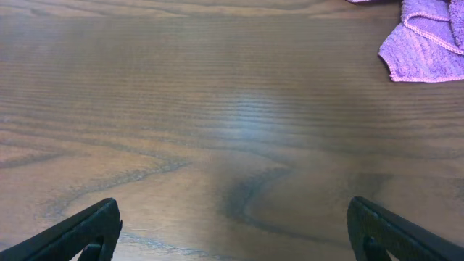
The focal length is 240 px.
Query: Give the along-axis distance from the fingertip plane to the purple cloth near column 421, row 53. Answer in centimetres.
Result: about 16.3 centimetres
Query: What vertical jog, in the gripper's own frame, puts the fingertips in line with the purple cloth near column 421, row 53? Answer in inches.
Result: up 1.8 inches
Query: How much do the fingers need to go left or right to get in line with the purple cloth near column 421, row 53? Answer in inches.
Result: right 7.2 inches
